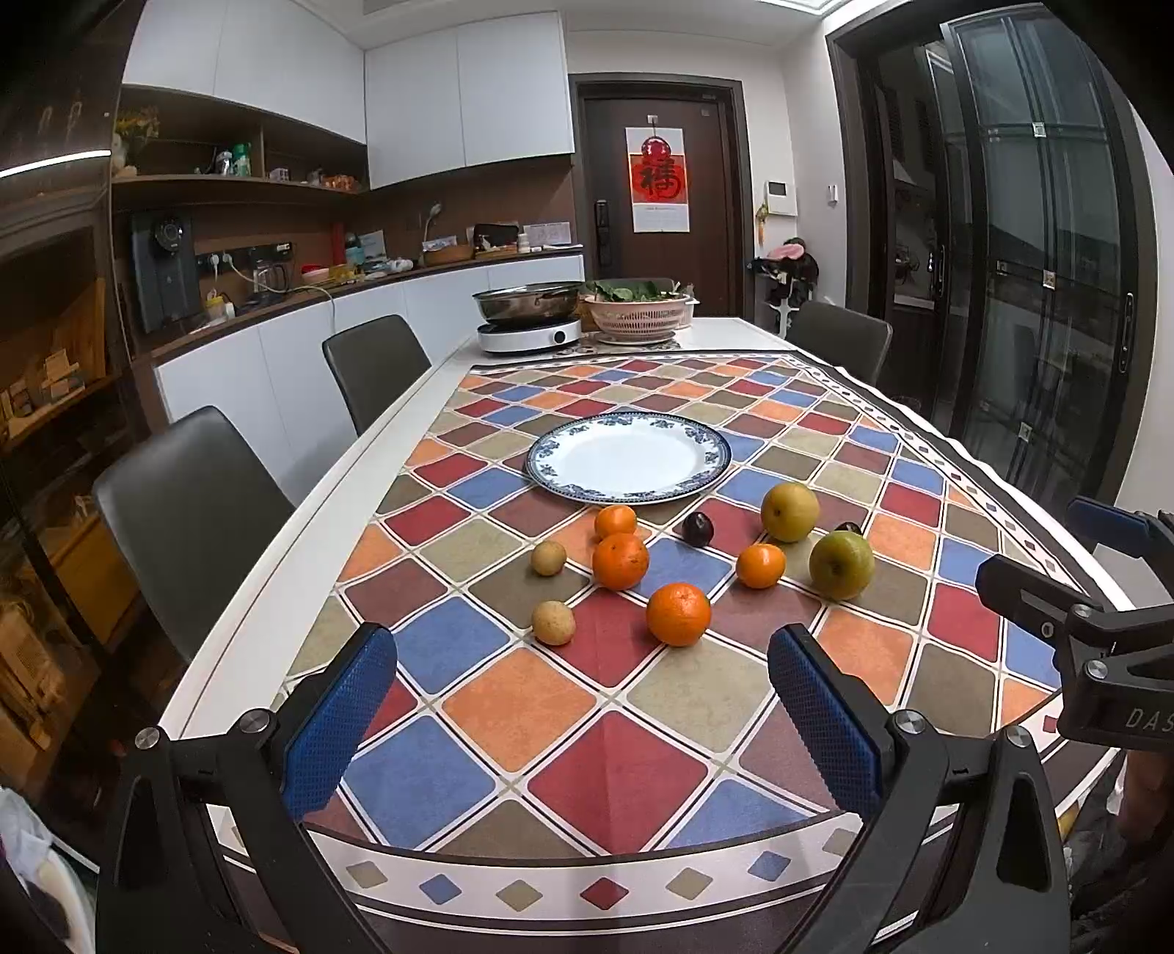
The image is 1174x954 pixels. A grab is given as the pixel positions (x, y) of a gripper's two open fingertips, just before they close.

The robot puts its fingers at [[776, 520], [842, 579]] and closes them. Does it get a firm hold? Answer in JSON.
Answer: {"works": false, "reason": "finger_hits_object"}

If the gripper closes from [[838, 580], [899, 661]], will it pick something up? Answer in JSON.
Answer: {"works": false, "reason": "finger_hits_object"}

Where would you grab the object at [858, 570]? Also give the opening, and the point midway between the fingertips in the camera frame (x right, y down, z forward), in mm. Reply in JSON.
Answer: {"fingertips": [[795, 561], [880, 591]], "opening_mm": 70, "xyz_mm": [182, 55, 281]}

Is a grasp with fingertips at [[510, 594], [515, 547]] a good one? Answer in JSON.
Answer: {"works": false, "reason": "misses"}

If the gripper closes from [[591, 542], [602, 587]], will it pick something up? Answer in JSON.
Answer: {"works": false, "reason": "misses"}

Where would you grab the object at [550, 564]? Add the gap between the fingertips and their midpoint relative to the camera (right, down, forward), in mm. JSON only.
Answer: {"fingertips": [[520, 572], [580, 565]], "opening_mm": 45, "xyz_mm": [-24, 53, 337]}

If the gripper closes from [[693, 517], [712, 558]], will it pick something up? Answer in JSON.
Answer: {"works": true}

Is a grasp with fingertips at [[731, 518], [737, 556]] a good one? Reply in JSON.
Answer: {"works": false, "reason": "misses"}

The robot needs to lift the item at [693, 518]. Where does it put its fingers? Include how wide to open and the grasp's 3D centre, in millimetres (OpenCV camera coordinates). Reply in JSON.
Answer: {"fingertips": [[663, 547], [729, 527]], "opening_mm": 63, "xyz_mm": [93, 31, 355]}

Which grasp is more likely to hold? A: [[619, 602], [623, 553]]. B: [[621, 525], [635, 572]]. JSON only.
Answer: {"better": "A", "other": "finger_hits_object"}

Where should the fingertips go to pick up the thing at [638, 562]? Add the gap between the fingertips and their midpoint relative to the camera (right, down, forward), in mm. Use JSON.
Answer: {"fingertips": [[571, 575], [671, 577]], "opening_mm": 73, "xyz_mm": [28, 55, 319]}

